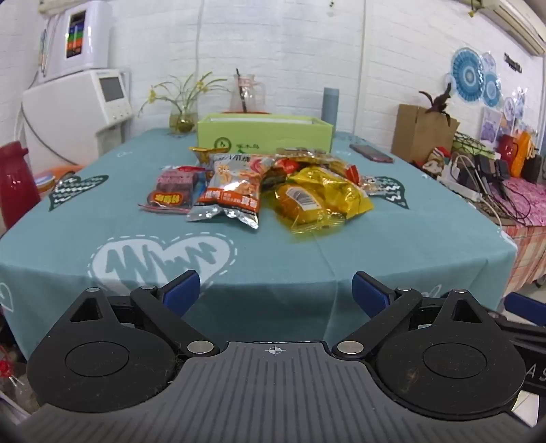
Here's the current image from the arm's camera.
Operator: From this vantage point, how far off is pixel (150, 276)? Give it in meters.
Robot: 0.214 m
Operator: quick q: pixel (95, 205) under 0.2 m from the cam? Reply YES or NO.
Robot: NO
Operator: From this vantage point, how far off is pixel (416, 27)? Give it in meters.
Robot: 0.802 m
